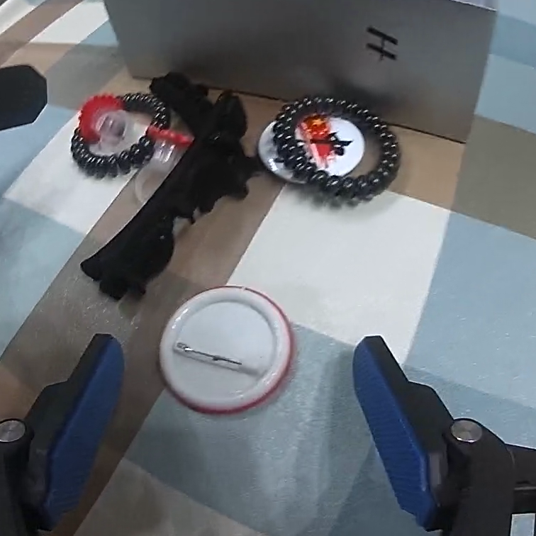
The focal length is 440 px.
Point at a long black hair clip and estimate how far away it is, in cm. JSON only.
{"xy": [179, 197], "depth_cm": 15.2}
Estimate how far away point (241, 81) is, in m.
0.203
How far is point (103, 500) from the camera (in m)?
0.109
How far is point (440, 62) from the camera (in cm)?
14.6
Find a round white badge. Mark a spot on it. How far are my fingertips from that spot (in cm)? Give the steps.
Where the fingertips would meet: at (245, 349), depth ≈ 12.9 cm
Round white badge: at (225, 352), depth ≈ 13.2 cm
Forward = object depth − fingertip depth = 13.2 − 12.9 = 0.3 cm
Right of the fingertips ≈ -0.6 cm
Down from the fingertips ≈ 0.2 cm
Total distance = √(forward² + right² + down²) = √(0.3² + (-0.6)² + 0.2²) = 0.7 cm
